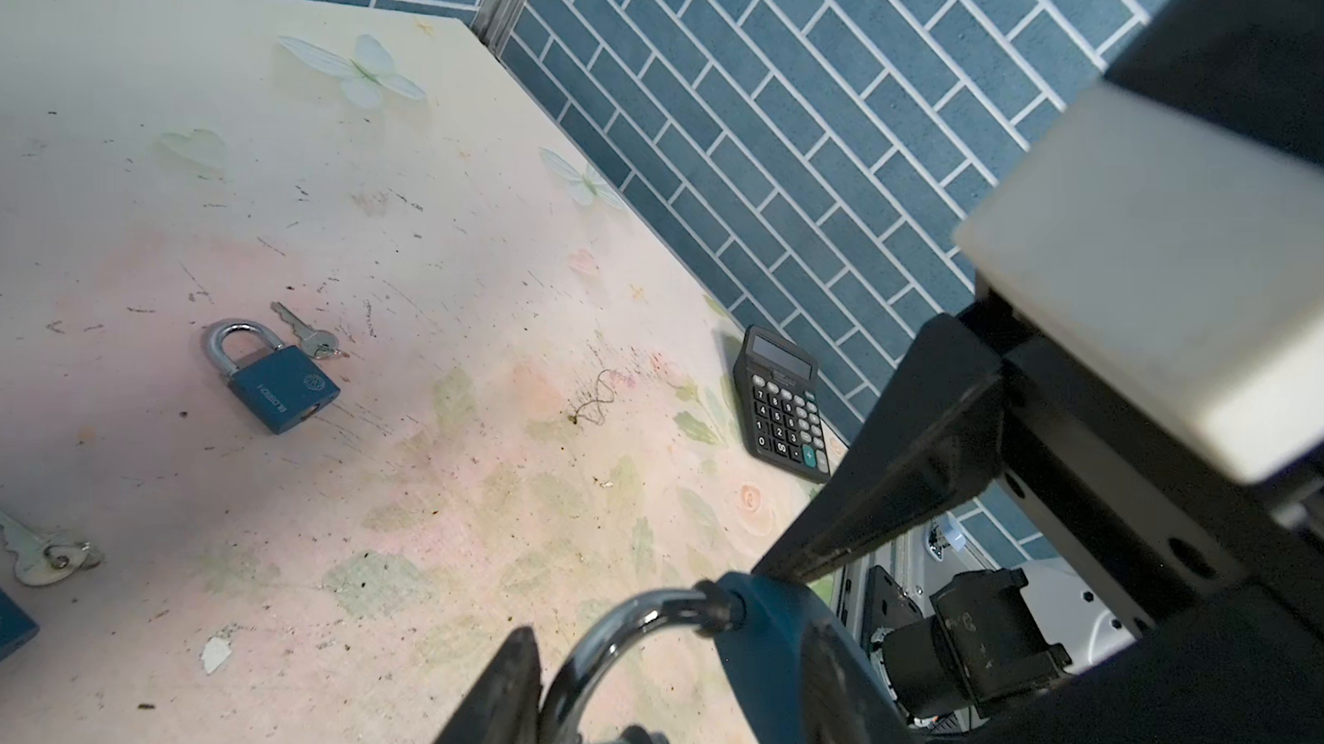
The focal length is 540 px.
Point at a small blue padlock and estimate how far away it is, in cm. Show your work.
Location: (281, 388)
Edges: (220, 321), (310, 415)
Size in the image = sqrt((310 - 220)^2 + (415 - 321)^2) = 130 px
Real size: about 7.1 cm
Distance = focal length * real size / size in the image = 540 * 7.1 / 130 = 29.5 cm
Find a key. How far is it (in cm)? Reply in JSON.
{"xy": [319, 344], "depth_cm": 32.6}
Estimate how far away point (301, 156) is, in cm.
39.7
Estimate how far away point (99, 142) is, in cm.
31.3
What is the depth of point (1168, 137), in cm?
4.8
